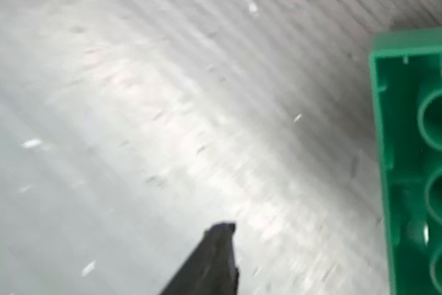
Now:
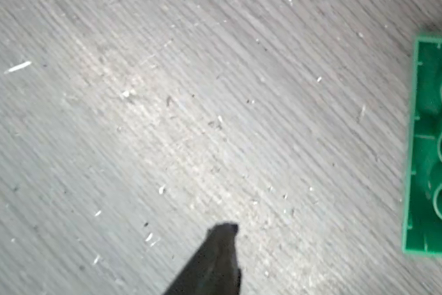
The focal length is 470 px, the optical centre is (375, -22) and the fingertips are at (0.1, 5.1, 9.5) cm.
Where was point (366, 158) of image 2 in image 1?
[364, 220]
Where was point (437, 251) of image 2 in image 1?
out of view
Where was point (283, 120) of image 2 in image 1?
[251, 173]
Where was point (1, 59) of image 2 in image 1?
out of view
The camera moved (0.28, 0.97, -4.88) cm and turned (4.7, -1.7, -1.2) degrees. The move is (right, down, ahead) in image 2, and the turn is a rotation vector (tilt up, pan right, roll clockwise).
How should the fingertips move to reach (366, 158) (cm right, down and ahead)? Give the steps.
Same point in image 1: (364, 220)
Lens distortion: small
Corrected for the turn = (364, 220) rotated by (-4.7, 1.7, 1.2) degrees = (372, 271)
Disparity in y = 271 − 158 = 113 px
Pixels from centre = 271 − (-22) = 293 px
Depth = (focal length × move down − pixels from centre × move ahead) / disparity = (470 × 0.97 − 293 × (-4.88)) / 113 = (455.9 − (-1429.84)) / 113 = 1885.74 / 113 = 16.7 cm
Right of the camera ≈ -0.3 cm
Down from the camera ≈ 6.0 cm
Offset = (right, down, depth) − fingertips = (-0.3, 6.0, 16.7) − (0.1, 5.1, 9.5) = (-0.4, 0.9, 7.2) cm
Between the fingers? no
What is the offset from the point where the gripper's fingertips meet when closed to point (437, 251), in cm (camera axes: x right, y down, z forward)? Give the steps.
Same point in image 1: out of view, so can't triangulate
Depth ≈ 14.4 cm
Right of the camera ≈ 1.9 cm
Down from the camera ≈ 7.8 cm
Offset = (right, down, depth) − fingertips = (1.9, 7.8, 14.4) − (0.1, 5.1, 9.5) = (1.8, 2.7, 4.9) cm
Between the fingers? no
